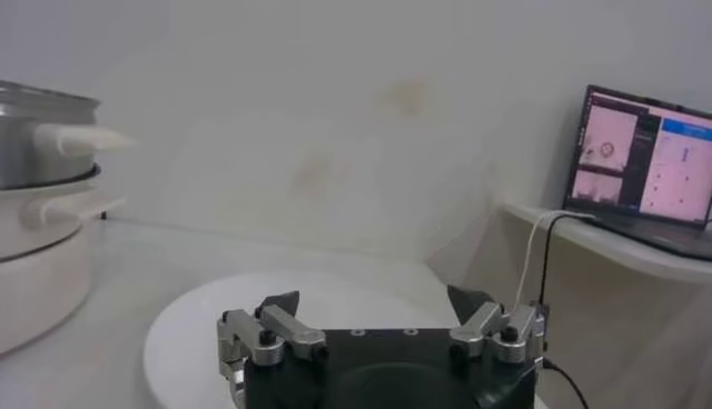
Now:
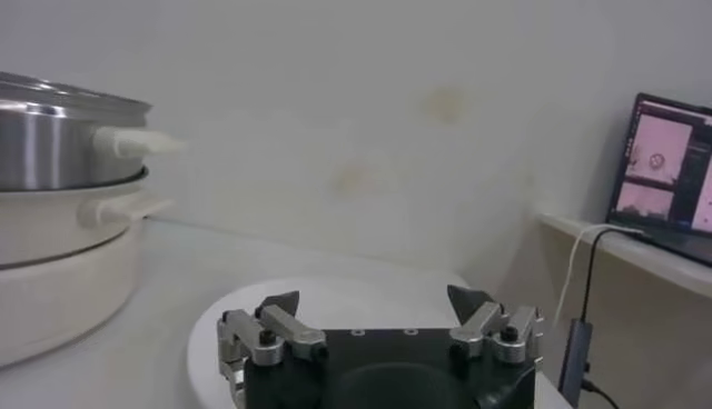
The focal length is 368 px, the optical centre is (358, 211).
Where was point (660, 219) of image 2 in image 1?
[611, 204]
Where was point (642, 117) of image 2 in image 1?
[592, 108]
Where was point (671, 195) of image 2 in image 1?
[620, 181]
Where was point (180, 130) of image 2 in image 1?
[138, 127]
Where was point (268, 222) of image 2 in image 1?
[234, 219]
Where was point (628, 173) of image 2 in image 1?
[581, 162]
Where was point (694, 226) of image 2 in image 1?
[642, 209]
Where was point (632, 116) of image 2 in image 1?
[583, 107]
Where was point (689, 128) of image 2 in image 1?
[635, 118]
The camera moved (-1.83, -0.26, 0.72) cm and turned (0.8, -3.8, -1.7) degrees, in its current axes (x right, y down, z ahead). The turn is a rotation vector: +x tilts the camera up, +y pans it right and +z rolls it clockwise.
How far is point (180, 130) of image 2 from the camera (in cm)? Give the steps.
Match in image 1: (138, 127)
Lens distortion: small
Corrected for the turn = (138, 127) rotated by (-0.8, 3.8, 1.7) degrees = (173, 129)
Shift in x = 173 - 180 = -7 px, too small to triangulate
Depth ≈ 67.0 cm
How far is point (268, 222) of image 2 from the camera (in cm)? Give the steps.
Match in image 1: (234, 219)
Lens distortion: small
Corrected for the turn = (234, 219) rotated by (-0.8, 3.8, 1.7) degrees = (260, 221)
Shift in x = 260 - 268 = -8 px, too small to triangulate
Depth ≈ 70.8 cm
